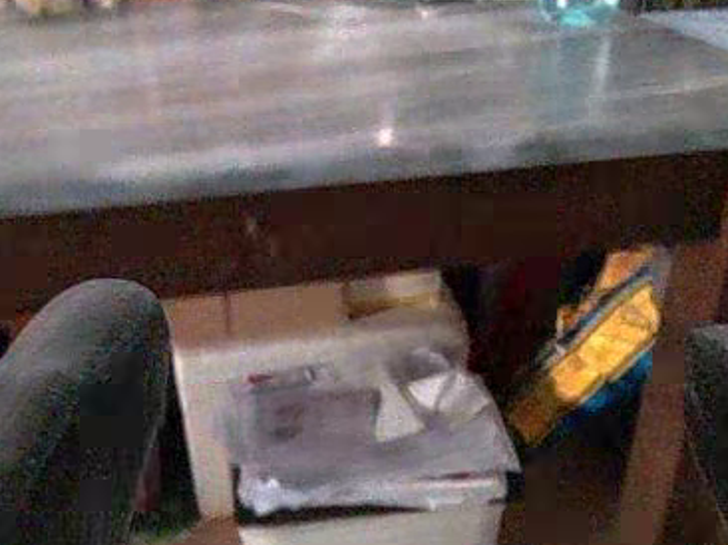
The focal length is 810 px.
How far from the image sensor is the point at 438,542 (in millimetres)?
872

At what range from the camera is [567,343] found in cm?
92.5

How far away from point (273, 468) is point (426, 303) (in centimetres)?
31.1

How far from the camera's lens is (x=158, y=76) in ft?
1.725

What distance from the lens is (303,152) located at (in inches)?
15.65

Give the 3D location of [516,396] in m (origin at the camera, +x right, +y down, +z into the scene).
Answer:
(0.190, 0.156, 1.005)

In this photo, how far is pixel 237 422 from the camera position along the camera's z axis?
0.888 meters

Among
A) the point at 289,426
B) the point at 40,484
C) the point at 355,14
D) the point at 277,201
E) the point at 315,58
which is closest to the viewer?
the point at 40,484

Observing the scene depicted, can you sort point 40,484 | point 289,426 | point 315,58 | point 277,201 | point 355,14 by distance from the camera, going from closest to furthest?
point 40,484 → point 277,201 → point 315,58 → point 355,14 → point 289,426

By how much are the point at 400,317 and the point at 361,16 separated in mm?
425

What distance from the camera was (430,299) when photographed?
103.5cm

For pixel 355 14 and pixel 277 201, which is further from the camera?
pixel 355 14

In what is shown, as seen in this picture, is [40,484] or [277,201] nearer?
[40,484]

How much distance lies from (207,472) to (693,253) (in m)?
0.668

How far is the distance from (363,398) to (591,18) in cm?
47.0

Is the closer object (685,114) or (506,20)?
(685,114)

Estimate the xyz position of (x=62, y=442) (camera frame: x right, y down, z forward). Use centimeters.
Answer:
(-2.6, 1.5, 6.9)

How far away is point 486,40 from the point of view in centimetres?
59.8

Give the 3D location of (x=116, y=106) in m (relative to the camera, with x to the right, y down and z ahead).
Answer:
(-0.143, -0.096, 0.469)

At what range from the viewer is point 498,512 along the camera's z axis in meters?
0.865

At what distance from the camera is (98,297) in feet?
0.304

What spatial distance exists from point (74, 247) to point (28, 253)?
2.2 centimetres

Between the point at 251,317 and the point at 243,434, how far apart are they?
15.1 centimetres
